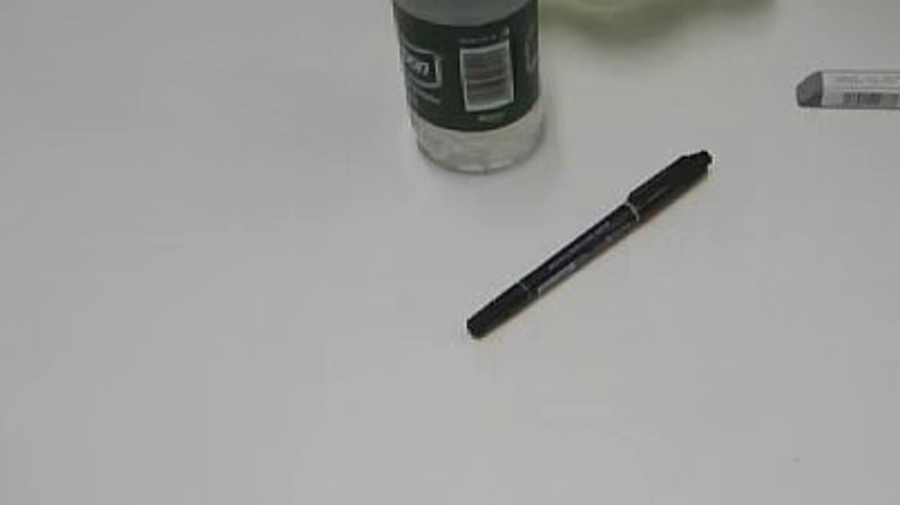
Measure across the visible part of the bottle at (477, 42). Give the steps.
Real span: about 5.5 cm
Edges: (400, 46), (536, 40)
Span in the image = sqrt((536 - 400)^2 + (46 - 40)^2) = 136 px
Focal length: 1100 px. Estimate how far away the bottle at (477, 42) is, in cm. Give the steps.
Depth = focal length * real span / span in the image = 1100 * 5.5 / 136 = 44.5 cm
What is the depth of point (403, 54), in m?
0.456
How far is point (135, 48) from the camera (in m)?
0.538
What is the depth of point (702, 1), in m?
0.569
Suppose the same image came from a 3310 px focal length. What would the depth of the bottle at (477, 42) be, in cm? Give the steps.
Depth = focal length * real span / span in the image = 3310 * 5.5 / 136 = 133.9 cm
